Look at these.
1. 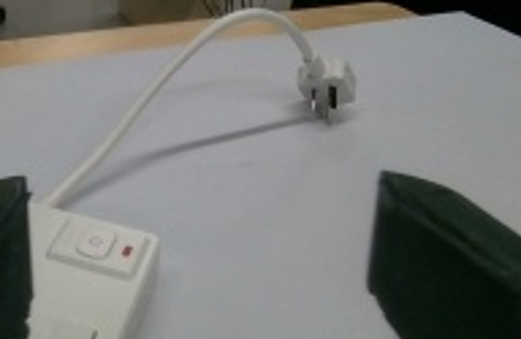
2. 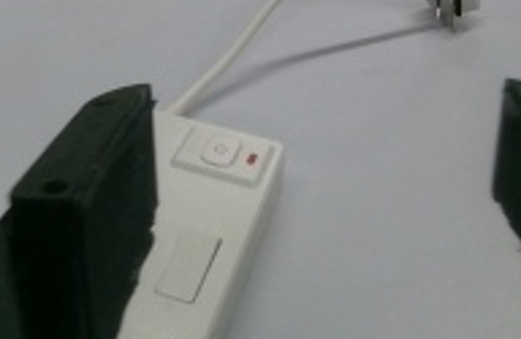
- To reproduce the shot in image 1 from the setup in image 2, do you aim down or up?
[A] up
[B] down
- A
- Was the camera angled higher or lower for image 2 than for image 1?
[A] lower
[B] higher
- A
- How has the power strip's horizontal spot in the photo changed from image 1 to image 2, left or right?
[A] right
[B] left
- A
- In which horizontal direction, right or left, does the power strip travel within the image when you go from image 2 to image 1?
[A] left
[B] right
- A
